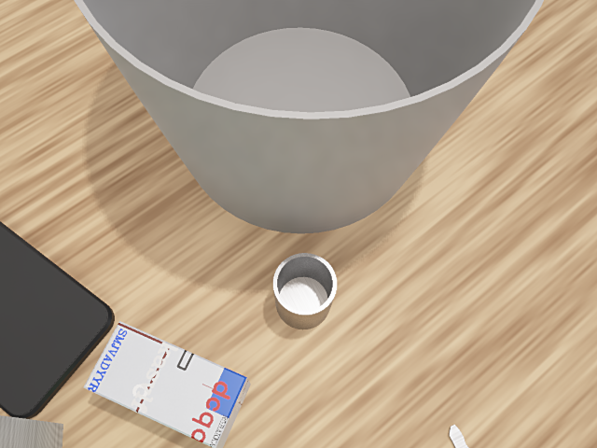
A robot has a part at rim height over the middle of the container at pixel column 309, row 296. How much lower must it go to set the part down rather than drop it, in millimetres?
33mm
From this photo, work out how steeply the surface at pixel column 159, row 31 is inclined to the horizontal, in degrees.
83 degrees
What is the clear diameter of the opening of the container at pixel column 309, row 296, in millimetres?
27mm
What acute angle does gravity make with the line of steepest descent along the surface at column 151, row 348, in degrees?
90 degrees
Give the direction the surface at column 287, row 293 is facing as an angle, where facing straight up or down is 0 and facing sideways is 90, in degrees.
0 degrees
